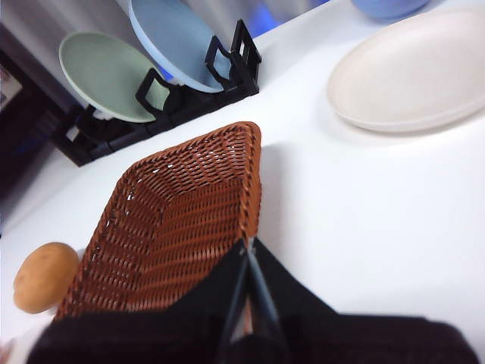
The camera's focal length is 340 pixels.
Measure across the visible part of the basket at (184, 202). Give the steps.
True size ≈ 25.2 cm
Edges: (55, 317), (259, 144)
Size in the image = sqrt((259 - 55)^2 + (317 - 144)^2) = 267 px
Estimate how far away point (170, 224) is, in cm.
41.8
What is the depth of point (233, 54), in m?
0.529
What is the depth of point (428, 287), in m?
0.246
